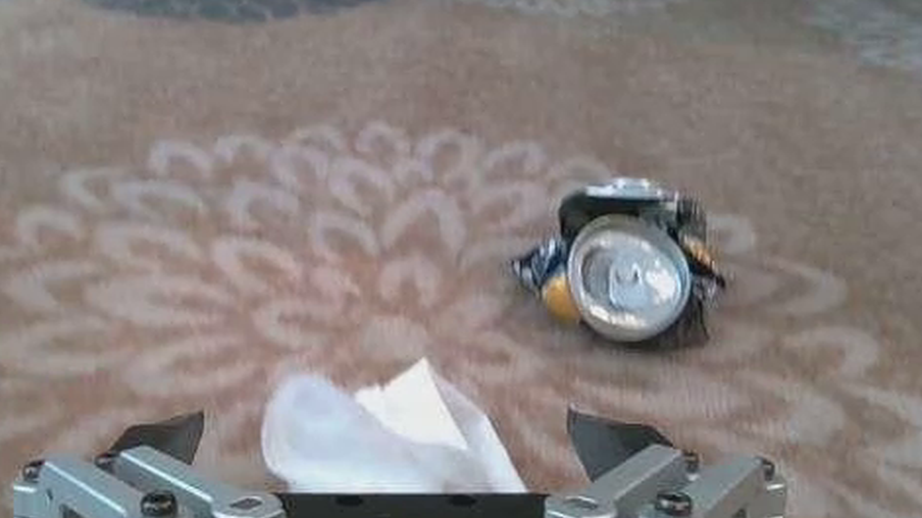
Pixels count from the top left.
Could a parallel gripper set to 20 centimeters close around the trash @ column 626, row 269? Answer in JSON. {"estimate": true}
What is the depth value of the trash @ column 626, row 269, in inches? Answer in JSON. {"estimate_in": 12.8}
